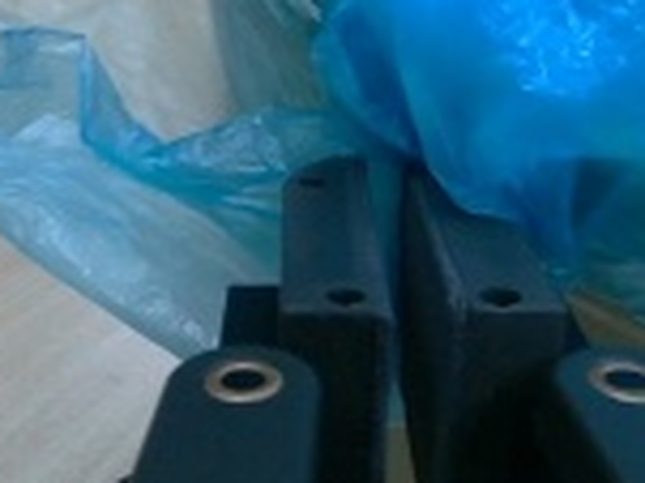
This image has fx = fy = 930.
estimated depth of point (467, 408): 3.1 inches
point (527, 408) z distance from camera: 3.1 inches
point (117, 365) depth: 11.2 inches
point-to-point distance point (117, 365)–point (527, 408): 8.7 inches
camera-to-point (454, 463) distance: 3.2 inches
